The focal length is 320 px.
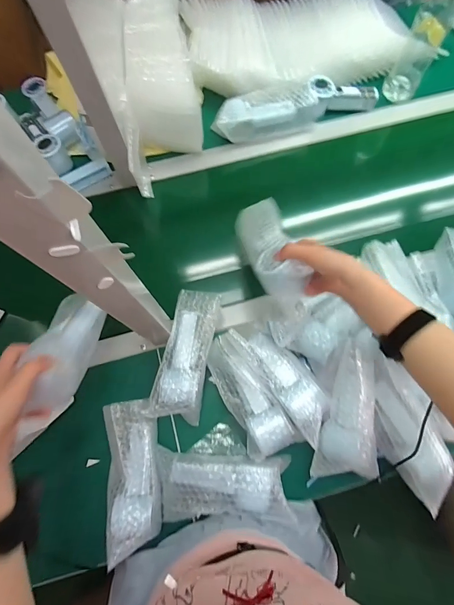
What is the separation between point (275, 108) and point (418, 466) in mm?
678

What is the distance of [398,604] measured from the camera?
1005 millimetres

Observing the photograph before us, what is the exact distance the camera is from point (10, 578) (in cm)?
29.3

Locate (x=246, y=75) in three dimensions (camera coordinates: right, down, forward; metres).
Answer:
(0.039, -0.445, 0.626)

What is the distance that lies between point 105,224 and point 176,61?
34.5cm

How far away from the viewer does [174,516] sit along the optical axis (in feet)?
1.54

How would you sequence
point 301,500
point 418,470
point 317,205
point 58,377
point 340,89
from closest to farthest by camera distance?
point 58,377 < point 418,470 < point 301,500 < point 340,89 < point 317,205

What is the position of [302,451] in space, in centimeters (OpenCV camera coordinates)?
(12.5, 24.6, 52.7)

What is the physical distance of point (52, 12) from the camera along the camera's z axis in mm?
364

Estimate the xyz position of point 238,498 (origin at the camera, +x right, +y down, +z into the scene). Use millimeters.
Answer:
(16, 274, 447)

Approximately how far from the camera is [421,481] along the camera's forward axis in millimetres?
453

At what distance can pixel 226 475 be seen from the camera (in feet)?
1.50

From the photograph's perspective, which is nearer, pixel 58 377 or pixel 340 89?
pixel 58 377

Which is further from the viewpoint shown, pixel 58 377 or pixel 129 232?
pixel 129 232

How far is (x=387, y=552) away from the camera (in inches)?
41.77

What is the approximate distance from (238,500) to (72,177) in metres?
0.65

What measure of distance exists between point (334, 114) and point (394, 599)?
56.25 inches

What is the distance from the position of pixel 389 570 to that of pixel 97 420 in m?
1.13

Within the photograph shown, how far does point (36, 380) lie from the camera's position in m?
0.35

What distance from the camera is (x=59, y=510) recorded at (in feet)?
1.58

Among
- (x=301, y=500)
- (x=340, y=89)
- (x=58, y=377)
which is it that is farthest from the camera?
(x=340, y=89)

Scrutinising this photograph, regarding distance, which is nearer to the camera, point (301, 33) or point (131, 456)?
point (131, 456)

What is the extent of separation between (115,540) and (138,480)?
0.07 m
